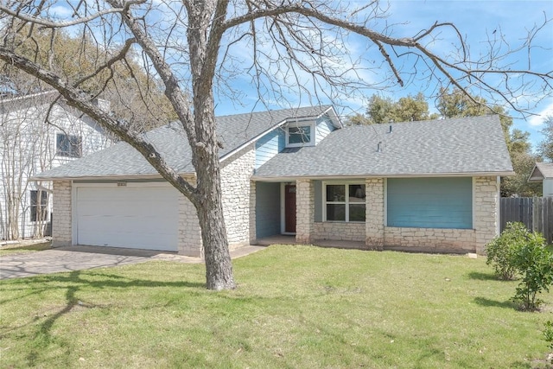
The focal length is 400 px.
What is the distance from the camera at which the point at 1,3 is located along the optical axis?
5383 millimetres

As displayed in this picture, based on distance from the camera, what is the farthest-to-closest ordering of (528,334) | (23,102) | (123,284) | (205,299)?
(23,102)
(123,284)
(205,299)
(528,334)

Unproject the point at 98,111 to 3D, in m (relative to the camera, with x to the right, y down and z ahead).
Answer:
(-2.83, -1.17, 6.28)

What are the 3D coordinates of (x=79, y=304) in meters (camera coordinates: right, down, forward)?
(-2.98, 1.81, 5.97)

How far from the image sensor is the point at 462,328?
5.24 metres

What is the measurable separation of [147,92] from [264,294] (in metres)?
5.00

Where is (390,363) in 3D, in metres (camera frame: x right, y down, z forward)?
(1.23, 1.92, 4.25)

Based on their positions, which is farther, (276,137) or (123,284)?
(276,137)

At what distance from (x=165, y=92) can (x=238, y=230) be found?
694 centimetres

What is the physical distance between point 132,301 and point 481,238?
9.86 metres

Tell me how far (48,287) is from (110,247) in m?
6.62

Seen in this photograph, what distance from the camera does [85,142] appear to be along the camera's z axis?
1875 cm

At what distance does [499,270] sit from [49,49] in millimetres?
10421

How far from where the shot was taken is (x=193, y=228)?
38.6 ft

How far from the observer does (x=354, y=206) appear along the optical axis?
14.5 metres

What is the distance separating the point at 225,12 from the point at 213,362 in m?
5.18

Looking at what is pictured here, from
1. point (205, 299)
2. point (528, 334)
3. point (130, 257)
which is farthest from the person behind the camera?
point (130, 257)

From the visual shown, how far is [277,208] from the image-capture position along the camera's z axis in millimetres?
16719

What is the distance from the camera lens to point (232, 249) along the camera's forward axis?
1282cm

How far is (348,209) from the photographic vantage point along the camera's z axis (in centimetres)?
1460

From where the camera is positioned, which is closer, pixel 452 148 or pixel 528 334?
pixel 528 334

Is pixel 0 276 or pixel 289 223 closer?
pixel 0 276

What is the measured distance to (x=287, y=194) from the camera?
16656mm
